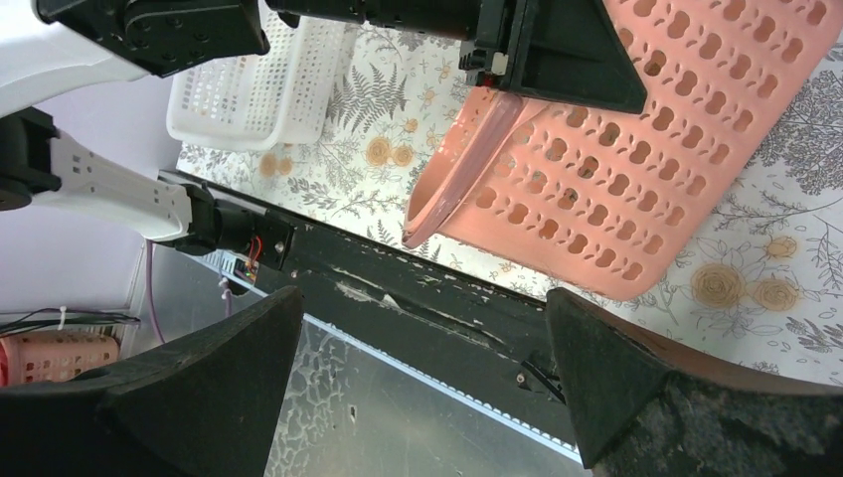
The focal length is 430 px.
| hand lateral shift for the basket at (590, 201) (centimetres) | right by 10.4 |
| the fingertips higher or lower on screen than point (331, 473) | higher |
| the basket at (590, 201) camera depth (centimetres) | 27.0 |
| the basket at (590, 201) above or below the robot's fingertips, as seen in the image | above |
